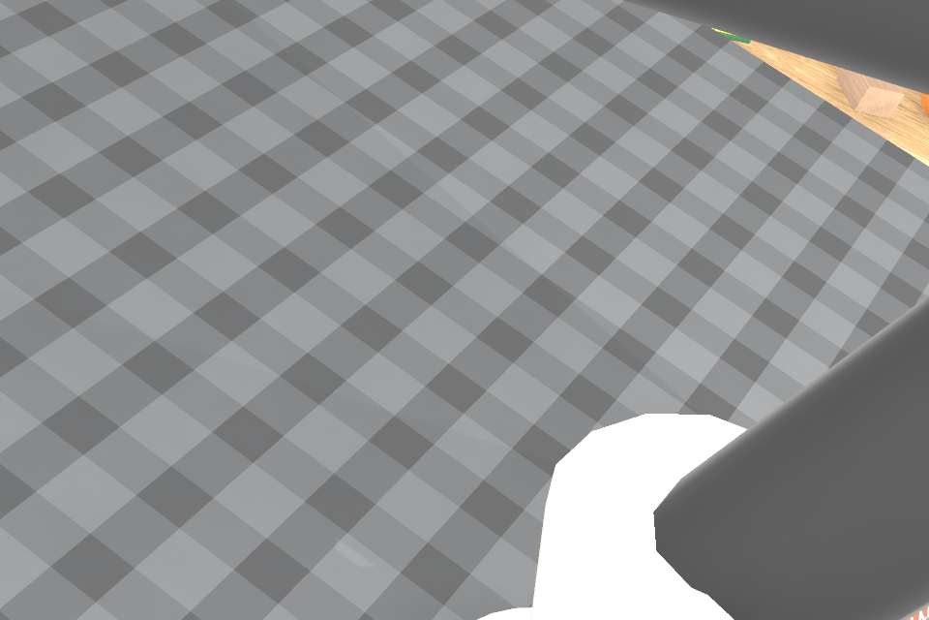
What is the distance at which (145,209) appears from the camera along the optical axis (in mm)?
750

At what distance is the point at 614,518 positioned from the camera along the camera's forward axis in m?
0.50

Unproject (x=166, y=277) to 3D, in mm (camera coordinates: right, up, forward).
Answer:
(-138, 15, 721)

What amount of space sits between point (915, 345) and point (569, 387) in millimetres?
346

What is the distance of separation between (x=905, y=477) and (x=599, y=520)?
0.11 meters

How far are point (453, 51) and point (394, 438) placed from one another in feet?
1.09

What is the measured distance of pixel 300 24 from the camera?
2.997ft

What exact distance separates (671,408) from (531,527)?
12.8 centimetres

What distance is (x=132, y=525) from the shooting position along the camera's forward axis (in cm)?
61.4

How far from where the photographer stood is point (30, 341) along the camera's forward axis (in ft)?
2.18

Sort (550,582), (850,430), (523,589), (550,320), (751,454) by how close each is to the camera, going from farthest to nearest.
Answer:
(550,320) → (523,589) → (550,582) → (751,454) → (850,430)

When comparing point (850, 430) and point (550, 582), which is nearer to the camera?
point (850, 430)

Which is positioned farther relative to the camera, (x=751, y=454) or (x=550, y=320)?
(x=550, y=320)

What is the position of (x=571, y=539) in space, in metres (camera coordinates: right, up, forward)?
(0.035, -0.075, 0.510)

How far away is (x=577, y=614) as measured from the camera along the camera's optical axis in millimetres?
479

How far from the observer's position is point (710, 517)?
470 mm

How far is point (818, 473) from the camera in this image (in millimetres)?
444

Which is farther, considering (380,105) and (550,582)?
(380,105)

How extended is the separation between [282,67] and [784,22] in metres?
0.55

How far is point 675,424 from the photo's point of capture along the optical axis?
528 mm

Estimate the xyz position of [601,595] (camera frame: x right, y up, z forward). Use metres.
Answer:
(0.042, -0.088, 0.479)

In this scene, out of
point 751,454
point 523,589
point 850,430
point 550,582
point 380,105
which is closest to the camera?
point 850,430

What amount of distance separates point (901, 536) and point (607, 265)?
0.43 m
